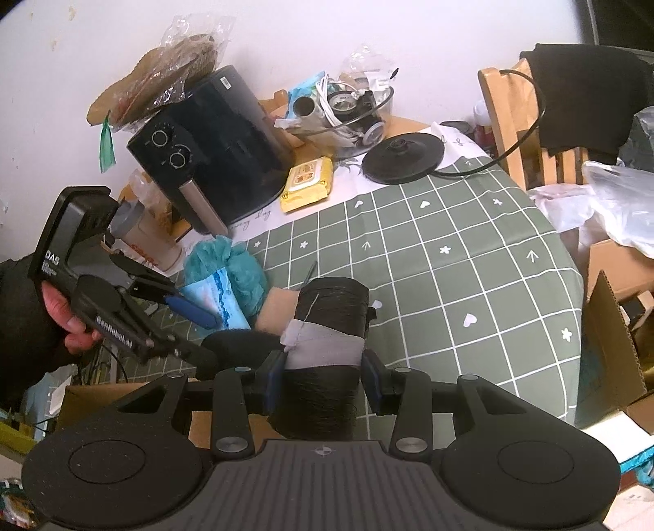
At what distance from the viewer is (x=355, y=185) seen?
0.503 m

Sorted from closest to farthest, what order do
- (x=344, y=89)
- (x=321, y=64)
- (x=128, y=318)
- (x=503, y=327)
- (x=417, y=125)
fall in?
(x=128, y=318) → (x=503, y=327) → (x=344, y=89) → (x=417, y=125) → (x=321, y=64)

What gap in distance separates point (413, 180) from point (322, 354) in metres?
0.393

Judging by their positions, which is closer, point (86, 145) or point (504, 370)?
point (504, 370)

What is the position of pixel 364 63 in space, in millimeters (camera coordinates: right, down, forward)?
(86, -455, 510)

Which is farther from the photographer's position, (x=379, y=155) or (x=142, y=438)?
(x=379, y=155)

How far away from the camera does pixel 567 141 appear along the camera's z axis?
1.090ft

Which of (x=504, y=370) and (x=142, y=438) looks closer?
(x=142, y=438)

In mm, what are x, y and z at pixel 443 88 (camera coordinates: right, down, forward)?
(327, -531, 660)

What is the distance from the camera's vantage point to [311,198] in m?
0.502

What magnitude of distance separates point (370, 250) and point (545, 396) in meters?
0.274

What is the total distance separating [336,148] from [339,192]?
0.104 meters

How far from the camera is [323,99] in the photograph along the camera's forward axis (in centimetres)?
43.6

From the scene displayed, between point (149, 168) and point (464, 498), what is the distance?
0.637m

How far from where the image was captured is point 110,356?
0.559m

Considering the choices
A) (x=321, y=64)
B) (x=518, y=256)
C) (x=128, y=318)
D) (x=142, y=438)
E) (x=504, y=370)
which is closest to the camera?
(x=142, y=438)

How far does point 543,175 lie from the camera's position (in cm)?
40.1

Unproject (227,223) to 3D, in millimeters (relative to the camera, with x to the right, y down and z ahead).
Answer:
(-194, -125, 597)

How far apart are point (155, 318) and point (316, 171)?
422mm

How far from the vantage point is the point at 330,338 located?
0.444ft

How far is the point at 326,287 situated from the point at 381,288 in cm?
21.2

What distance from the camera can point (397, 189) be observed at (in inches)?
17.71

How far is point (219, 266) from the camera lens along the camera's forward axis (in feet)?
1.222
